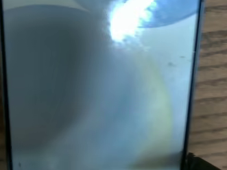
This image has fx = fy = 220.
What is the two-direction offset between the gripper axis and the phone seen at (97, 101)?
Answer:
The lateral and vertical move bringing the gripper in line with the phone seen at (97, 101) is 3 millimeters to the right and 30 millimeters up.
